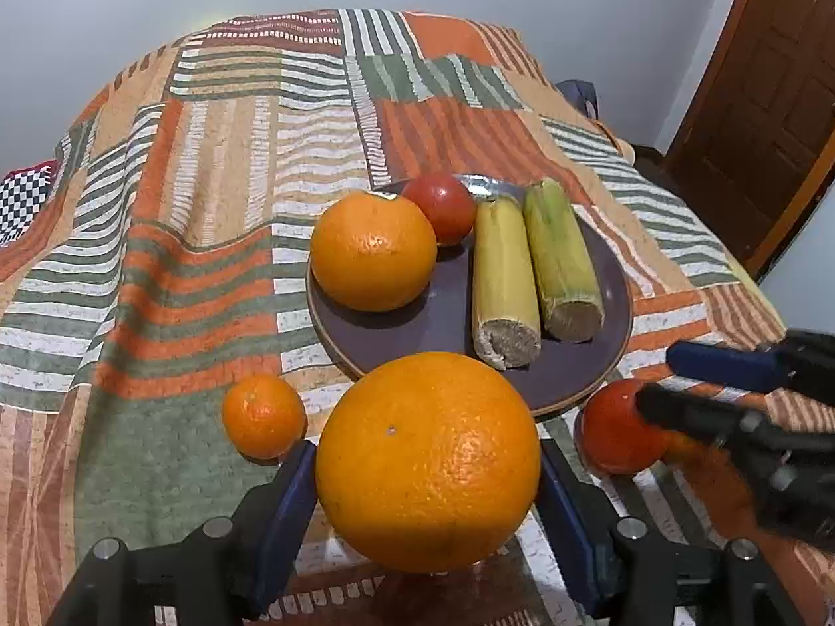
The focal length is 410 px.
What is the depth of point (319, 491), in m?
0.103
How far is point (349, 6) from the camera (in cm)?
89.7
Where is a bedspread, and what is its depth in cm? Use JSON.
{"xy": [117, 454], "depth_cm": 15.1}
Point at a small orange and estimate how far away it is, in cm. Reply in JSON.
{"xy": [265, 418], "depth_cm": 15.8}
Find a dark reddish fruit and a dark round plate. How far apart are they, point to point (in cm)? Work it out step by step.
Dark reddish fruit: pixel (446, 202), depth ≈ 23.1 cm
Dark round plate: pixel (434, 322), depth ≈ 22.4 cm
Difference in the image plane ≈ 7.2 cm
Depth difference = 23.1 - 22.4 = 0.7 cm
Straight-line distance = √(difference in the image plane² + depth difference²) = √(7.2² + 0.7²) = 7.2 cm
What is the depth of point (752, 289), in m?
0.330
